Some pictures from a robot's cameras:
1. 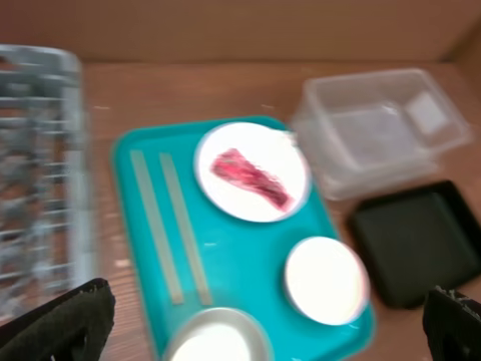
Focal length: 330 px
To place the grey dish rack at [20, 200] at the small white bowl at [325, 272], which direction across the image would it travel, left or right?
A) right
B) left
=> A
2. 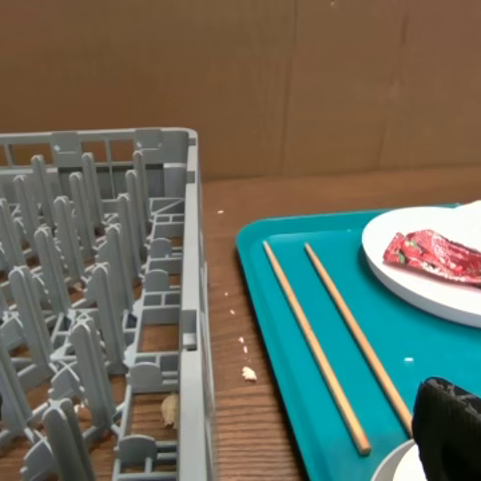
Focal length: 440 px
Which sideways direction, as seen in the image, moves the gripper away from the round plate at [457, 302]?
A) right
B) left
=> B
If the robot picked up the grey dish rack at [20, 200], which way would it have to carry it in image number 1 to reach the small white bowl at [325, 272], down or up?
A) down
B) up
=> A
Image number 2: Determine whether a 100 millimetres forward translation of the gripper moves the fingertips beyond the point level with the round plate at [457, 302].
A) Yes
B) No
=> B
